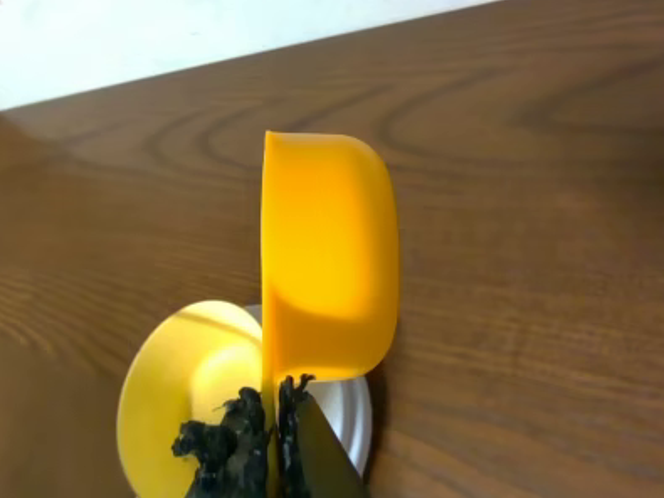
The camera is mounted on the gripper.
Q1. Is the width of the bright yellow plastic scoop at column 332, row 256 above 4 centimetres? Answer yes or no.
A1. no

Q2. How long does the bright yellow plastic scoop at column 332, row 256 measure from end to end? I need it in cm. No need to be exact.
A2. It comes to about 5 centimetres.

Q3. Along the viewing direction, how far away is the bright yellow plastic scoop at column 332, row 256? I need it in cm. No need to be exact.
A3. Its depth is about 10 centimetres.

